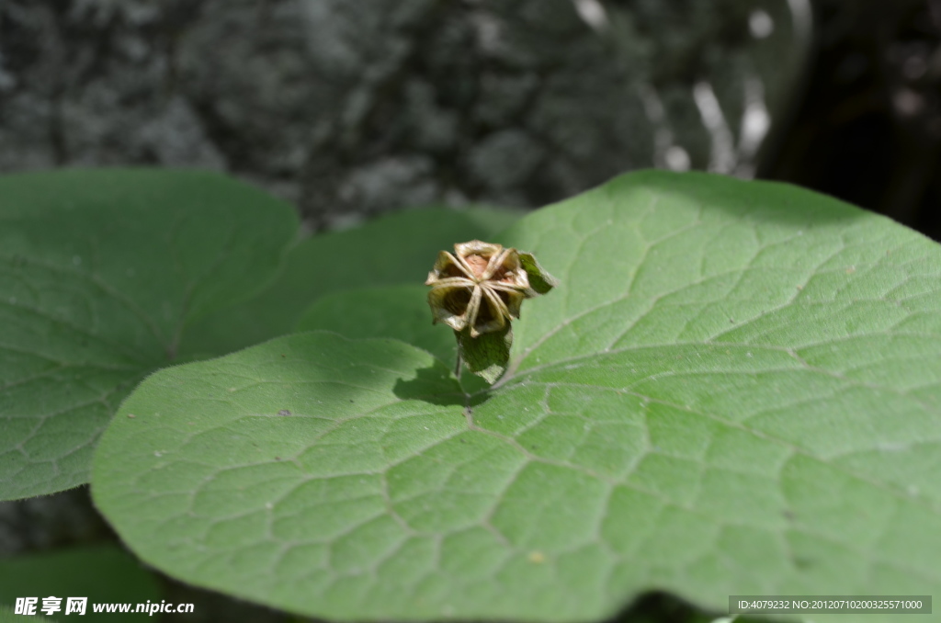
<question>Measure the straight-line distance from the star-shaped seed pod located at [482, 300] to pixel [438, 529]. Use mm. A rough figure will do. Don't use digits.</question>
<answer>Thirty-four millimetres</answer>
<question>I'd like to know the distance between pixel [221, 413] and pixel [143, 404]. Use mm. A rough figure will do. Don't use digits.</question>
<answer>Ten millimetres</answer>
<question>Between pixel [143, 404] and pixel [716, 211], what's closest to the camera?</question>
<answer>Pixel [143, 404]</answer>
<question>How far is the star-shaped seed pod located at [482, 300] from me, looking through this camera, in mm? A rough figure will do. Don't use digits.</question>
<answer>One hundred twenty-nine millimetres</answer>
<question>Depth estimate for pixel [221, 413], please. Use mm. A rough figure will do. Don't use digits.</question>
<answer>One hundred twenty-three millimetres</answer>
<question>Depth to pixel [438, 529], please. Use mm. A rough figure will do. Don't use digits.</question>
<answer>One hundred eight millimetres</answer>
